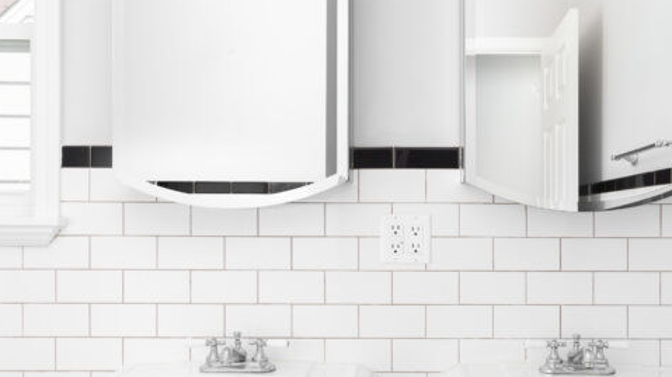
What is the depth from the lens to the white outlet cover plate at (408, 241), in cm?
221.9
